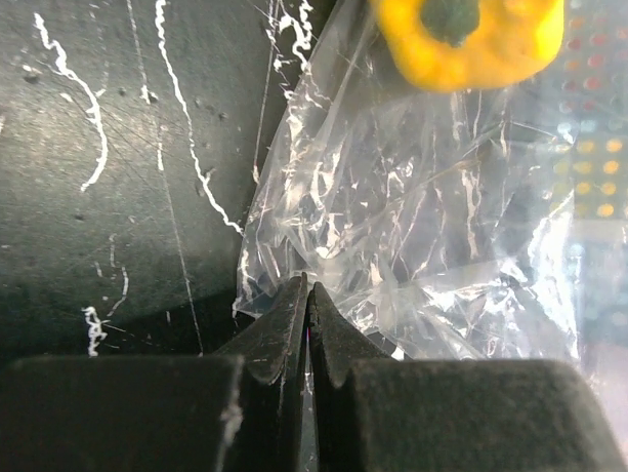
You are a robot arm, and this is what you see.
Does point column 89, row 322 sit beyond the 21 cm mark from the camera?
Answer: no
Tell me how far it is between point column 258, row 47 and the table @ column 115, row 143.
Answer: I get 5.8 cm.
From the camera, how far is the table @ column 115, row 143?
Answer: 10.4 cm or so.
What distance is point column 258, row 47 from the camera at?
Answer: Its depth is about 13.2 cm.
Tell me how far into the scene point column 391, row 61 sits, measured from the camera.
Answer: It's about 16.9 cm away.
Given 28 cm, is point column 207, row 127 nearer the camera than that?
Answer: yes
